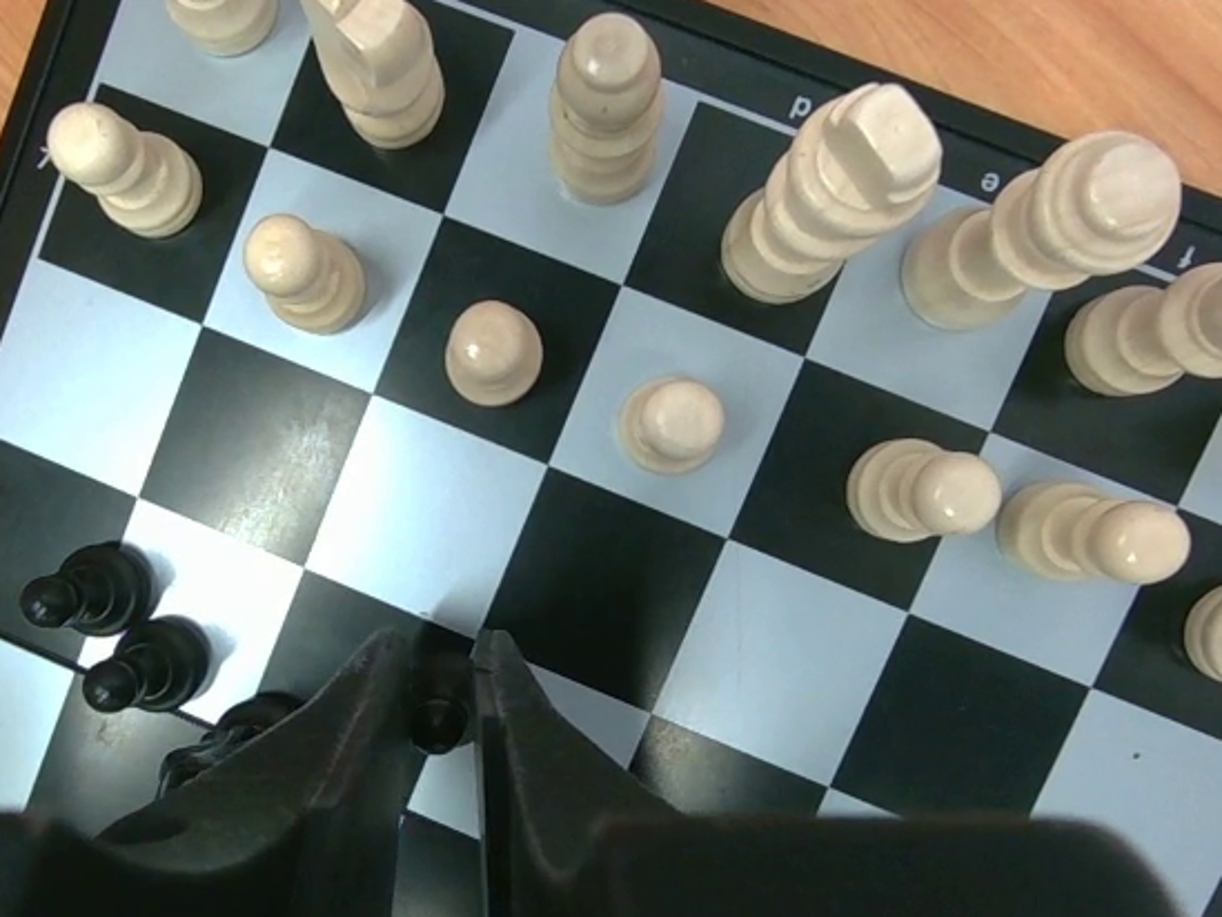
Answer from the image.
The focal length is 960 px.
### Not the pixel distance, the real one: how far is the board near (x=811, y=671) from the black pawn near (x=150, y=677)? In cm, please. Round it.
Roughly 11cm.

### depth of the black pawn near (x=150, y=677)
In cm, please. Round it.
I'd estimate 16cm.

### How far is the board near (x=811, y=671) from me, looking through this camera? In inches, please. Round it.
Its depth is about 6in.

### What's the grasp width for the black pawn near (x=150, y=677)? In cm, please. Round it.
Maybe 2cm.

